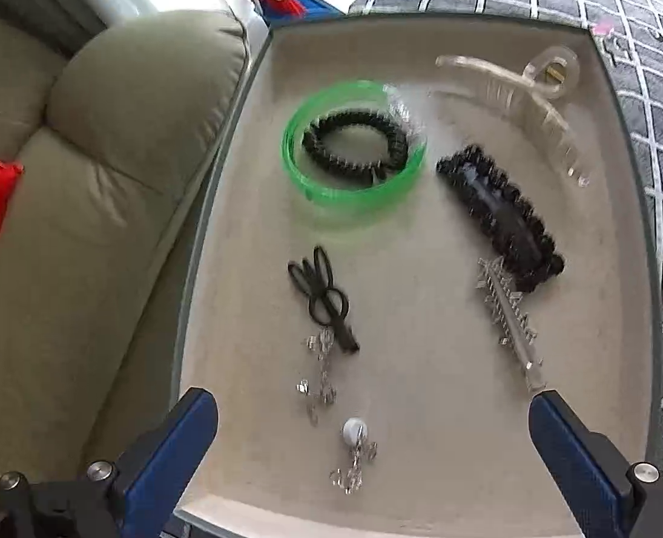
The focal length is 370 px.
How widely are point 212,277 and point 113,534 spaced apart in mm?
145

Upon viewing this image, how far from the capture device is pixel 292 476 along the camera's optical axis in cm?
16.2

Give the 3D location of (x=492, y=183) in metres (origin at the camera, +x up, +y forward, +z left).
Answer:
(0.044, 0.170, -0.079)

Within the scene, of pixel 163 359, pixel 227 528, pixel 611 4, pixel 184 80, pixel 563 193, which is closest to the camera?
pixel 227 528

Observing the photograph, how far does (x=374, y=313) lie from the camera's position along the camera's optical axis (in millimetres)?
173

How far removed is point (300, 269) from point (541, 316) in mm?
120

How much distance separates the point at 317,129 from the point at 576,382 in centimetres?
19.0

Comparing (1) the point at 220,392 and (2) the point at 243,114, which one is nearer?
(1) the point at 220,392

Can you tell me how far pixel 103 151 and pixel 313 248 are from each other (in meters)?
0.36

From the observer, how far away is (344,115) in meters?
0.20

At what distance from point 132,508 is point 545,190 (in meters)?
0.21

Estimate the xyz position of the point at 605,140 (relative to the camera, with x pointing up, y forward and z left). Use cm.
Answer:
(7.5, 16.0, -15.1)

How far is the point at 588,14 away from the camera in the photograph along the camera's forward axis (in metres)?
0.20

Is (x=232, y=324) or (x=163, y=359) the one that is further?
(x=163, y=359)

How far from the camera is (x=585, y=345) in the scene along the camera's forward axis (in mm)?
143

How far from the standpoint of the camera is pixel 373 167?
0.608 ft

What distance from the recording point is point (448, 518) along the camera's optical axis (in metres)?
0.14

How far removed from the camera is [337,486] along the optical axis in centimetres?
15.6

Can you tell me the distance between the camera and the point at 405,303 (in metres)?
0.17

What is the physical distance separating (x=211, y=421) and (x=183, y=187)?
1.227 ft

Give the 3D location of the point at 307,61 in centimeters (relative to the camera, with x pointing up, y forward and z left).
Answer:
(14.1, 22.7, 2.0)

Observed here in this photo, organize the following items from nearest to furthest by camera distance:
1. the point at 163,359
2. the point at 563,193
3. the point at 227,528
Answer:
the point at 227,528, the point at 563,193, the point at 163,359

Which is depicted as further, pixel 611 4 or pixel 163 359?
pixel 163 359
